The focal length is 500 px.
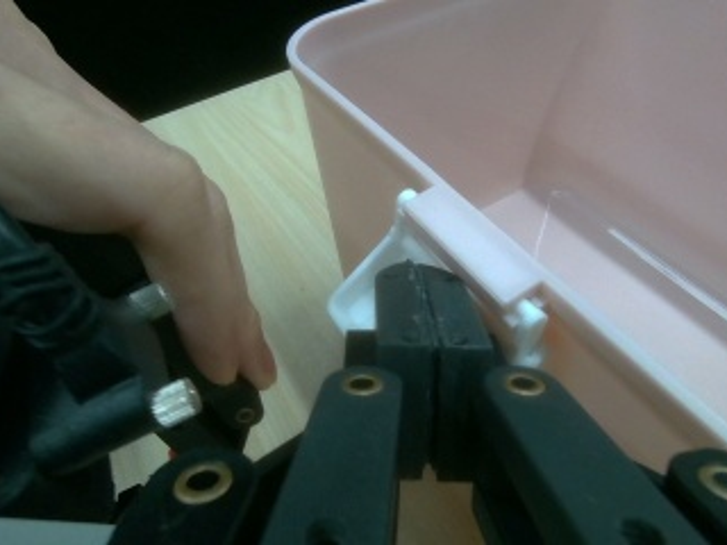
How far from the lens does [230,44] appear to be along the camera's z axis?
437mm

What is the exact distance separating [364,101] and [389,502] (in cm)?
16.2

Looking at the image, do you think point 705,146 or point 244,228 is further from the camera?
point 244,228

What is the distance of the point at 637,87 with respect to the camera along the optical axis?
0.22 m

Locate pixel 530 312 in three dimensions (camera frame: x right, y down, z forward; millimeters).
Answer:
(29, 7, 85)

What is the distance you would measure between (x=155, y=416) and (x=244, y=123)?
1.043ft

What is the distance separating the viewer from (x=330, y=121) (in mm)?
143

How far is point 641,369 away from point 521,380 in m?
0.02

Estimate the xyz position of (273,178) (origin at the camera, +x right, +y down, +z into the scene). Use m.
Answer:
(-0.056, -0.059, 0.312)

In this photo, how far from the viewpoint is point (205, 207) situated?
88mm

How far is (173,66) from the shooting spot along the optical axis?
430 mm

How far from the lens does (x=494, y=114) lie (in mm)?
237

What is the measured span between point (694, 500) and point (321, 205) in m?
0.25

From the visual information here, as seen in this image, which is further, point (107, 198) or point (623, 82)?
point (623, 82)

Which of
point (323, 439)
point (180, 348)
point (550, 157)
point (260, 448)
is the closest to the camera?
point (323, 439)

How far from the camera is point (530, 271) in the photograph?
0.286ft

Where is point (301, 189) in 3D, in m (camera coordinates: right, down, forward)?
(-0.038, -0.051, 0.302)

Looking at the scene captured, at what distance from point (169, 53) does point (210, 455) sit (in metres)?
0.44

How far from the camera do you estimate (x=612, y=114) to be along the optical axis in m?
0.24

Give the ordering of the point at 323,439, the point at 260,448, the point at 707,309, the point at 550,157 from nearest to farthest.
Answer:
the point at 323,439, the point at 260,448, the point at 707,309, the point at 550,157

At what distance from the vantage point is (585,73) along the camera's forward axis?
23.8 cm

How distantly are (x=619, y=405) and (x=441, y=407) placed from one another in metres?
0.03

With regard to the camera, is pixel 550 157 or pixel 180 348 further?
pixel 550 157
